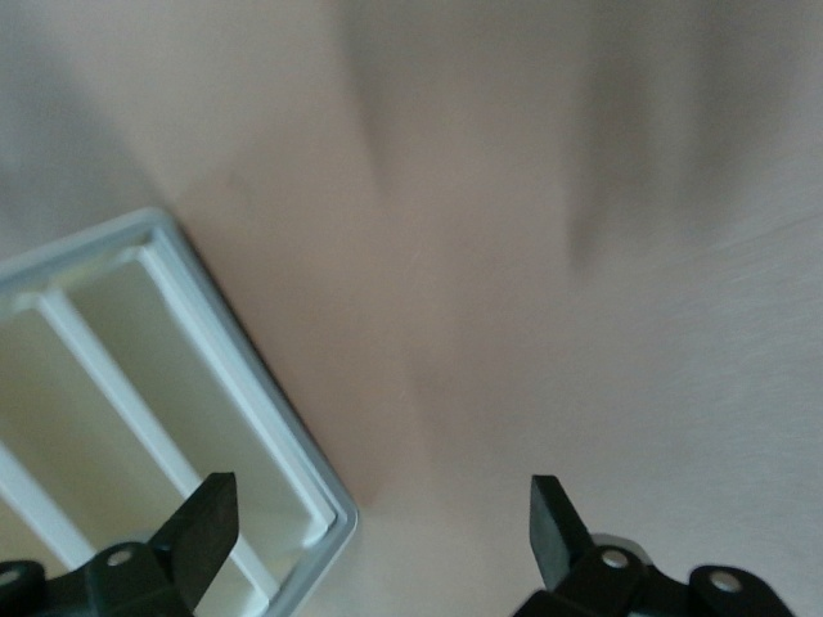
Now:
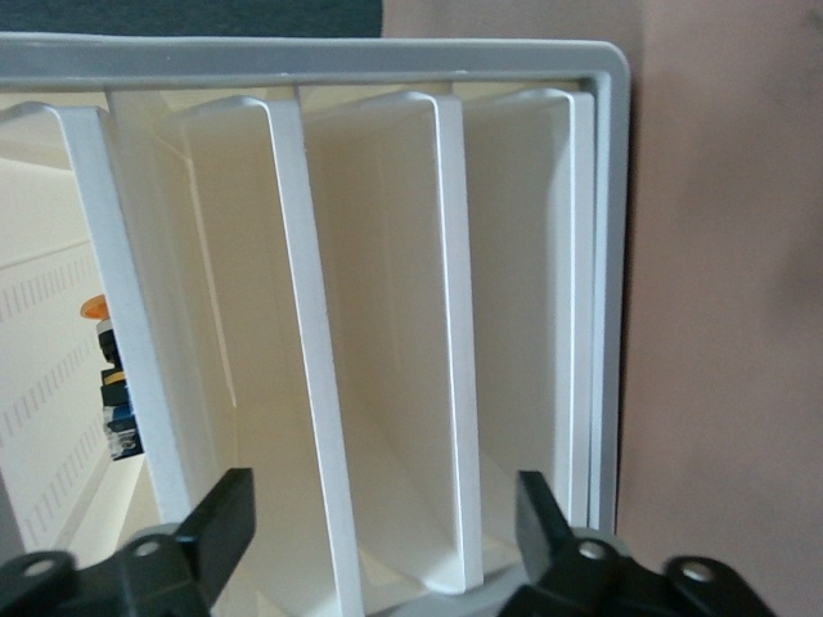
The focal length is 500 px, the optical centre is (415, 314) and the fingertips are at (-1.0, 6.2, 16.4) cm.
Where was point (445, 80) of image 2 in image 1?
[40, 278]
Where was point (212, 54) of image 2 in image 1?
out of view
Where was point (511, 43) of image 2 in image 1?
[76, 237]
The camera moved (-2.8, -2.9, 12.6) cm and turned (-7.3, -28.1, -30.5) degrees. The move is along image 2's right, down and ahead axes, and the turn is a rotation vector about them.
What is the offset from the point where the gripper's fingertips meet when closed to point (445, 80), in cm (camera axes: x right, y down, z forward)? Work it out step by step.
Same point in image 1: (40, 278)
Lens distortion: too large to triangulate
Depth by eye ≈ 19.8 cm
Right of the camera = (x − centre x) × depth ÷ focal length = (445 − 415) × 19.8 ÷ 500 = 1.2 cm
Down from the camera = (y − centre y) × depth ÷ focal length = (80 − 314) × 19.8 ÷ 500 = -9.3 cm
From the fingertips = (right, down, depth) − fingertips = (1.2, -9.3, 19.8) − (-1.0, 6.2, 16.4) = (2.2, -15.5, 3.4) cm
Between the fingers? no
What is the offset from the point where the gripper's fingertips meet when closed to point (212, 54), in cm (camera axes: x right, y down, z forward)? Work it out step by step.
Same point in image 1: out of view, so can't triangulate
Depth by eye ≈ 16.6 cm
Right of the camera = (x − centre x) × depth ÷ focal length = (212 − 415) × 16.6 ÷ 500 = -6.7 cm
Down from the camera = (y − centre y) × depth ÷ focal length = (54 − 314) × 16.6 ÷ 500 = -8.6 cm
From the fingertips = (right, down, depth) − fingertips = (-6.7, -8.6, 16.6) − (-1.0, 6.2, 16.4) = (-5.7, -14.8, 0.2) cm
Between the fingers? no
